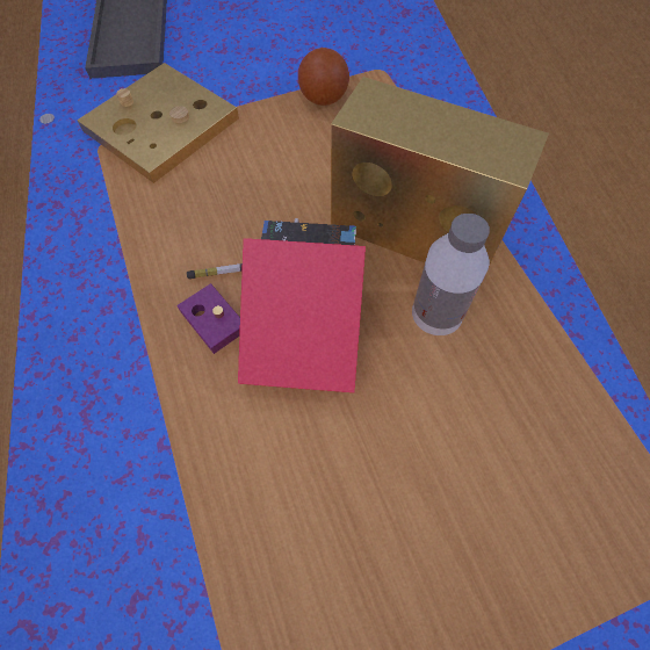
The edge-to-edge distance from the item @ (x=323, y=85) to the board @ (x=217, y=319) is 28.9cm.
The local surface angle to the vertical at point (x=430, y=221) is 0 deg.
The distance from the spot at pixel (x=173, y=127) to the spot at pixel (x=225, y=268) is 22.2cm.
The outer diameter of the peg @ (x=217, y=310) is 1.0cm.
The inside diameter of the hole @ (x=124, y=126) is 3.0cm.
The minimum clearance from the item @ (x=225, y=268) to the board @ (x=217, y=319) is 1.6cm.
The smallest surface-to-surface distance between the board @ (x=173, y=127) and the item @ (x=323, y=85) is 8.4cm.
